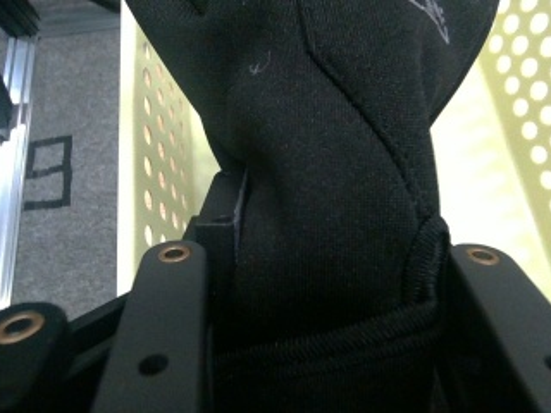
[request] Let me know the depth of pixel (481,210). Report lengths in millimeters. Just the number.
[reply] 211
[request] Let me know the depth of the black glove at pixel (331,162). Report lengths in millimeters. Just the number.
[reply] 74
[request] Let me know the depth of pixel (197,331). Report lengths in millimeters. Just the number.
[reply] 57
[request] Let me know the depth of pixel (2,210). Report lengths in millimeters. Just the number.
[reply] 835
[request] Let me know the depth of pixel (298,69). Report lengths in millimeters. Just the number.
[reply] 77
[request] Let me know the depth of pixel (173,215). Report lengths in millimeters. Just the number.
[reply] 180
